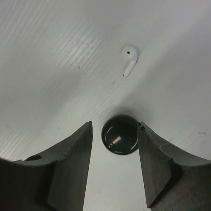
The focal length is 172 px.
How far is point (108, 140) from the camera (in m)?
0.198
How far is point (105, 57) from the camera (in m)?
0.190
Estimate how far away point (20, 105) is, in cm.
21.0
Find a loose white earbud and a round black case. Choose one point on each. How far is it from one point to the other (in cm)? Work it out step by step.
Loose white earbud: at (128, 59), depth ≈ 18.9 cm
Round black case: at (120, 135), depth ≈ 19.5 cm
Gap across the image ≈ 8.4 cm
Depth gap = 19.5 − 18.9 = 0.6 cm
Straight-line distance = √(gap across the image² + depth gap²) = √(8.4² + 0.6²) = 8.4 cm
